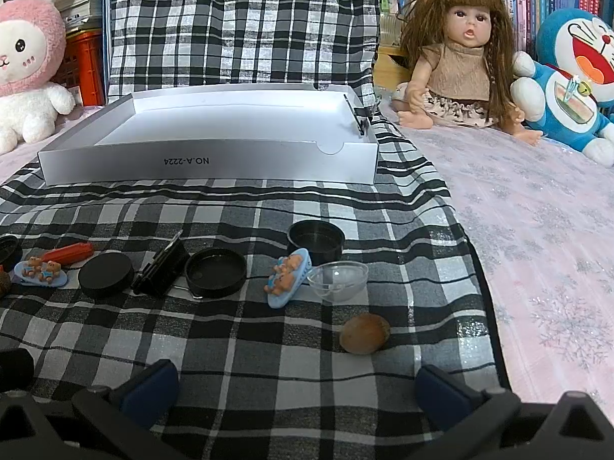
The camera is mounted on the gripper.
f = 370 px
The hazelnut has a width of 2.3 cm.
Going straight from the hazelnut @ (364,340) to the doll @ (460,54) covers 44.7 cm.
Checking the hazelnut against the doll, the farther from the camera turns out to be the doll.
